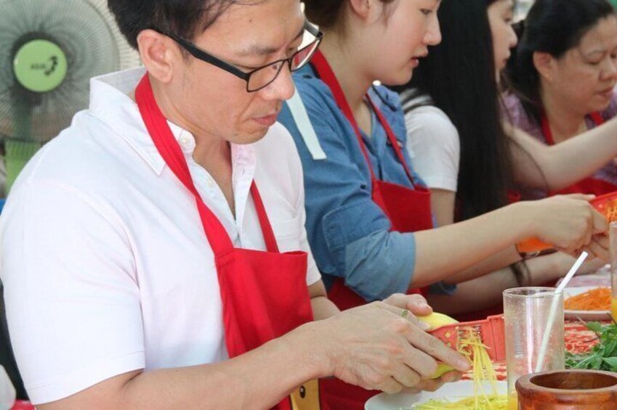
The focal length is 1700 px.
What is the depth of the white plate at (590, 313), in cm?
267.3
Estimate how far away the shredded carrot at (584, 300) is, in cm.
283.5
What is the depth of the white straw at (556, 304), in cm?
208.8
